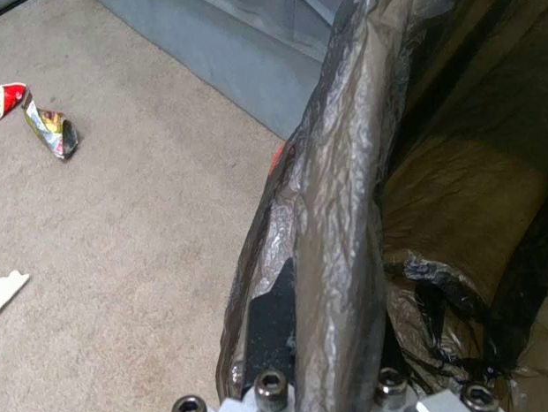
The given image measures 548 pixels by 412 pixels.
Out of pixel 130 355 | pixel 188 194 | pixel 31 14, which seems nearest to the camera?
pixel 130 355

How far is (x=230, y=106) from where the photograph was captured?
948mm

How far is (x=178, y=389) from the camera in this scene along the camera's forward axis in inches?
23.06

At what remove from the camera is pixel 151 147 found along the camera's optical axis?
0.905 m

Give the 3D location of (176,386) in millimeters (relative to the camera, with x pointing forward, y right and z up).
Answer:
(587, -135, -189)

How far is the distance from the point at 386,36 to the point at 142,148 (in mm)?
842

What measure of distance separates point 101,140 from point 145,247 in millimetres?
292

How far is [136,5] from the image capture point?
110.6cm

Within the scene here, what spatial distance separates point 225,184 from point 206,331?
24.6 cm

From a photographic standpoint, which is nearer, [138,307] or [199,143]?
[138,307]

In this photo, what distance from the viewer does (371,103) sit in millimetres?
116

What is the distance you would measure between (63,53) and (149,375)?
856mm

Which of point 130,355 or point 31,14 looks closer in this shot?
point 130,355

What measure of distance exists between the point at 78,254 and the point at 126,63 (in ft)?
1.612

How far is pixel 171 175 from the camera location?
0.845m

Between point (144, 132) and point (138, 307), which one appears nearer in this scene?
point (138, 307)

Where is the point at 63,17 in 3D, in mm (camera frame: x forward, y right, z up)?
(1321, -630, 422)

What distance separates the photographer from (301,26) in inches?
23.03

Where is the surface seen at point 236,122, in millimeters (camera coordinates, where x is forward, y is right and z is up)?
(913, -79, 129)

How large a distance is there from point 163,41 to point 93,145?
281 mm

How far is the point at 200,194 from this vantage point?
2.631 ft

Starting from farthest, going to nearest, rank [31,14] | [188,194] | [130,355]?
[31,14], [188,194], [130,355]

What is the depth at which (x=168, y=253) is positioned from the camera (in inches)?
28.83
